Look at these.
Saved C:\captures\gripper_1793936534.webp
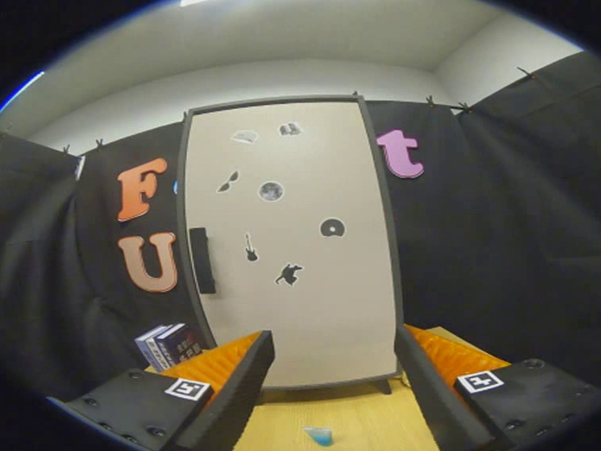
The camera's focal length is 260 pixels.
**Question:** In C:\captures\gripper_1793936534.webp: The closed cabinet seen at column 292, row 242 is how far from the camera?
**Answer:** approx. 48 cm

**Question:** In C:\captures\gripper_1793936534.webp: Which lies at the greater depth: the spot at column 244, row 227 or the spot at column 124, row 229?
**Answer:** the spot at column 124, row 229

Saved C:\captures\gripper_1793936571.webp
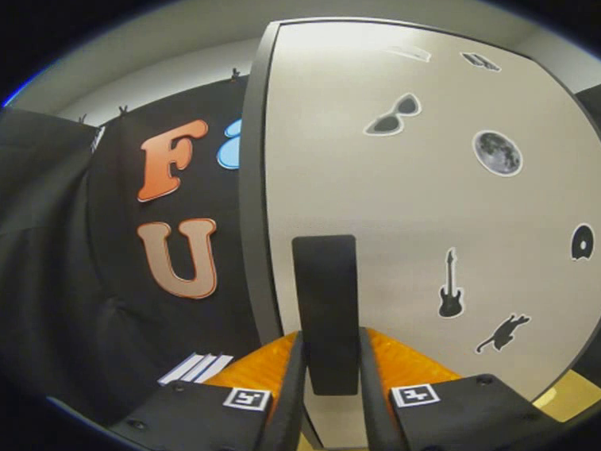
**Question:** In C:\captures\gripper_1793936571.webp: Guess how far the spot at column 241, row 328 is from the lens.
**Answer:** approx. 83 cm

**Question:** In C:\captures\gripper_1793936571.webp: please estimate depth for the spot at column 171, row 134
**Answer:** approx. 95 cm

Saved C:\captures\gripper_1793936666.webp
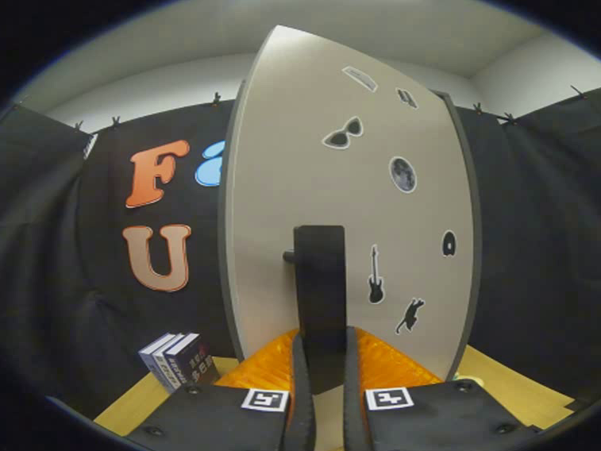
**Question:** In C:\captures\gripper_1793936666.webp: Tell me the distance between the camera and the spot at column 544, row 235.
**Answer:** approx. 78 cm

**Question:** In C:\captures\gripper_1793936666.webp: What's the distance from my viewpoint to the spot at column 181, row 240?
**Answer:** approx. 100 cm

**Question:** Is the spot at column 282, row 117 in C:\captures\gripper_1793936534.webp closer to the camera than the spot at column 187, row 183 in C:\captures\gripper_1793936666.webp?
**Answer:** yes

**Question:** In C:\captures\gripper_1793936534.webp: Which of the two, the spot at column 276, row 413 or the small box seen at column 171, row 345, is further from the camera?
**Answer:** the small box seen at column 171, row 345

